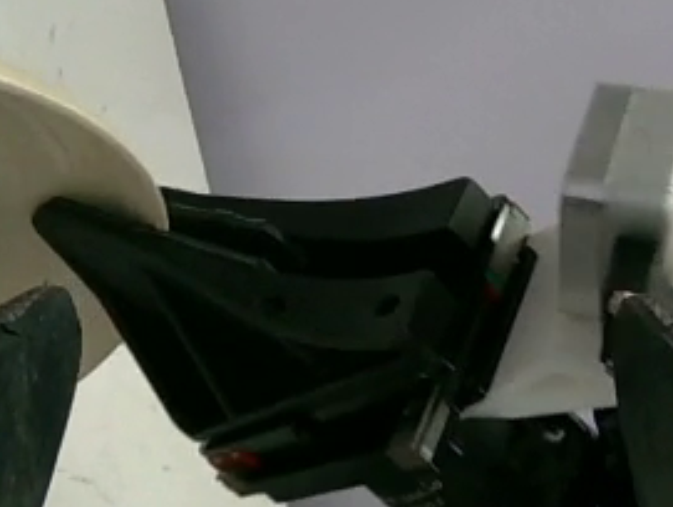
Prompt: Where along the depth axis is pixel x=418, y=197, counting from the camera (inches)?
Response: 10.1 inches.

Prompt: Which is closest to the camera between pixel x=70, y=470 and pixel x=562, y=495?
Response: Pixel x=562, y=495.

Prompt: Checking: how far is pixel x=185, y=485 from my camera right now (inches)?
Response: 24.2 inches.

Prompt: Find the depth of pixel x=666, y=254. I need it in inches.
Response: 7.5 inches.

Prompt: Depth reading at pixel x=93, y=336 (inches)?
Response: 11.9 inches.

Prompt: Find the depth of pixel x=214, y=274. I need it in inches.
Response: 10.0 inches.

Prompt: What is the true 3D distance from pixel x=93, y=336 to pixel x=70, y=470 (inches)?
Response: 9.5 inches.

